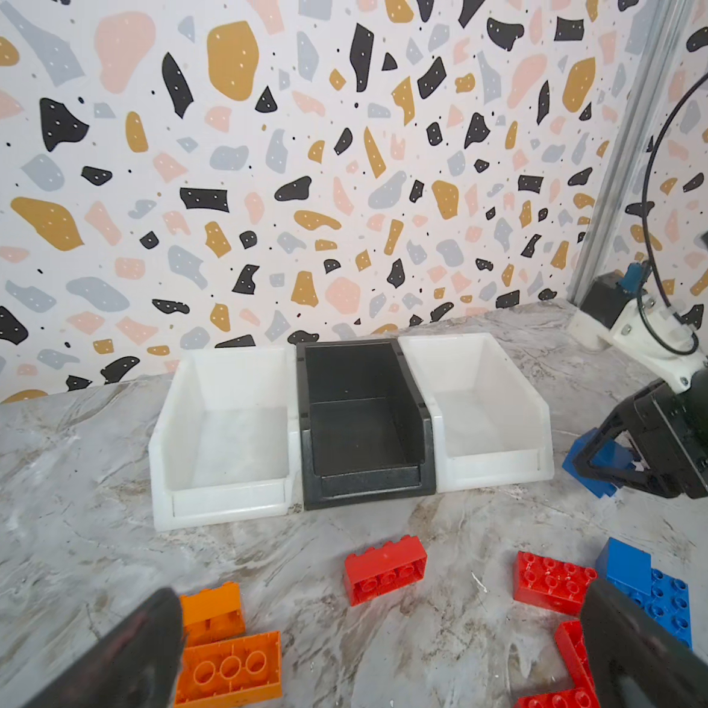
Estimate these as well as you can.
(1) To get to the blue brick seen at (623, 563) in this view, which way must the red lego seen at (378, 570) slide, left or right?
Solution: right
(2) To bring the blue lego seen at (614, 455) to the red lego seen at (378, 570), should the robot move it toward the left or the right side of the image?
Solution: left
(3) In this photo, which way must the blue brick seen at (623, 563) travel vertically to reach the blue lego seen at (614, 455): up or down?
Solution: up
